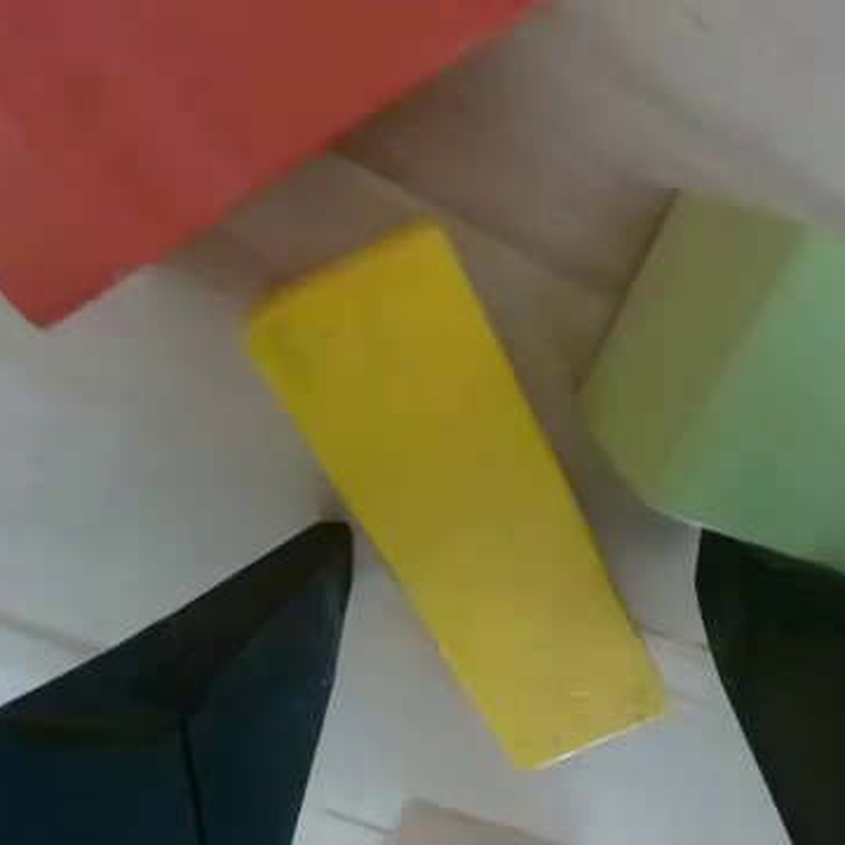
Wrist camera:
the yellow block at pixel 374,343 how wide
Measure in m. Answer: 0.022 metres
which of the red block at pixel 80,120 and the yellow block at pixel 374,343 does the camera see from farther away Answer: the yellow block
